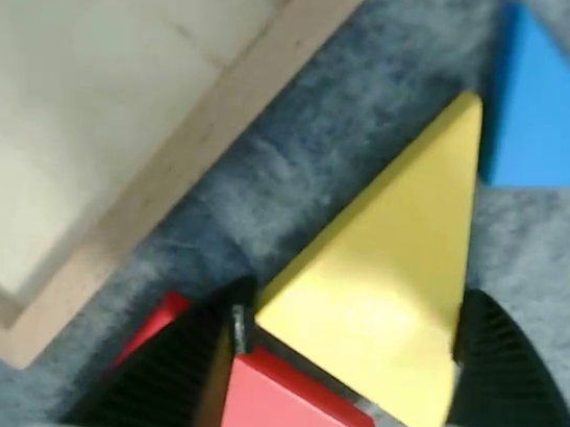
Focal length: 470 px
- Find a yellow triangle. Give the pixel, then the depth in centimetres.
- <392, 269>, 10.3 cm
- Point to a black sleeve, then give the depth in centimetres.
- There isn't a black sleeve in this view.
